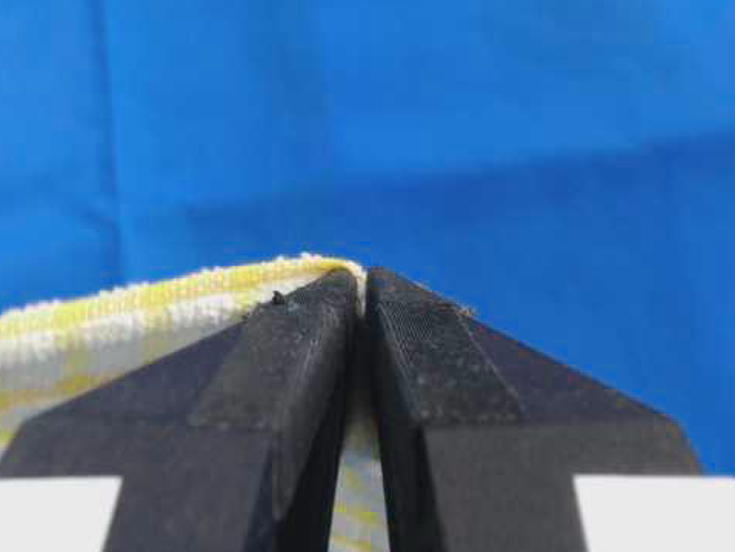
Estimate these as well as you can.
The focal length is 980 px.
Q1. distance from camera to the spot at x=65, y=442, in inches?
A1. 3.5 inches.

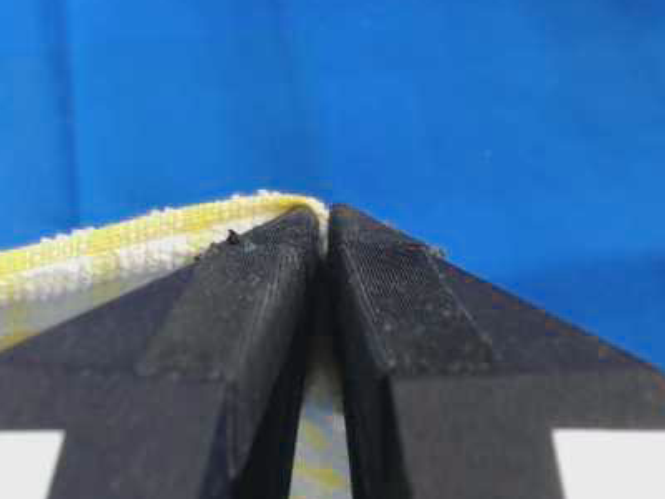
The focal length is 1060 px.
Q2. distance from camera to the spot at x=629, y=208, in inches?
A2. 12.8 inches.

